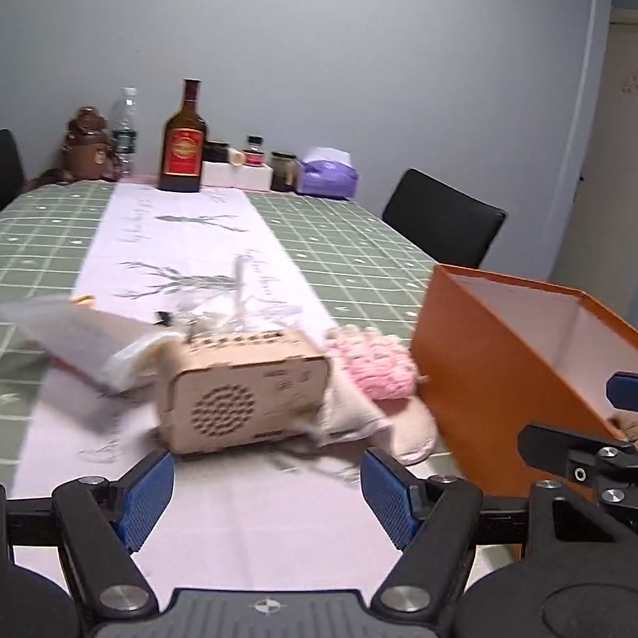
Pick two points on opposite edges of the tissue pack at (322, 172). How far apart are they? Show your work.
True size ≈ 14.7 cm
Opposite edges: (300, 169), (358, 177)
Size in the image = √((358 - 300)² + (177 - 169)²) = 59 px
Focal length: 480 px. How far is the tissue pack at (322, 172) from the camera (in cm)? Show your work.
Distance = focal length × true size / size in the image = 480 × 14.7 / 59 = 119.6 cm
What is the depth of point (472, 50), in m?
1.111
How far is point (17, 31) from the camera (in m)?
0.865
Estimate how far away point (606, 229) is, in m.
2.198
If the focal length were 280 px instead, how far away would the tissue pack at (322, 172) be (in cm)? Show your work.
Distance = focal length × true size / size in the image = 280 × 14.7 / 59 = 69.8 cm
